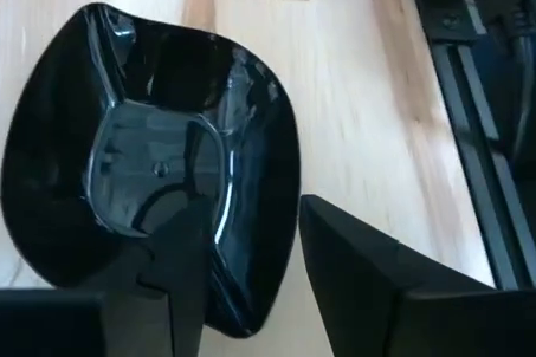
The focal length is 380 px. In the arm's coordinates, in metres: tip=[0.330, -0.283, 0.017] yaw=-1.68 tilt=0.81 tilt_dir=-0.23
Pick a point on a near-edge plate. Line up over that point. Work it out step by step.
Near-edge plate: pixel (139, 155)
Spot straight below the gripper: (249, 228)
Gap right in the picture ≈ -0.038 m
Gap up in the picture ≈ 0.022 m
Picture right, in the arm's axes = (cos(yaw), sin(yaw)) = (cos(-1.68), sin(-1.68)) = (-0.109, -0.994)
Picture up, in the arm's axes = (-sin(yaw), cos(yaw)) = (0.994, -0.109)
Move = gap right · picture right + gap up · picture up = -0.038 · (-0.109, -0.994) + 0.022 · (0.994, -0.109) = (0.026, 0.035) m
New position = tip + move = (0.330, -0.283) + (0.026, 0.035) = (0.356, -0.248) m
Length of the move = √(0.026² + 0.035²) = 0.044 m
Lined up to begin with (within 0.02 m)? 0.044 ≥ 0.02, so no
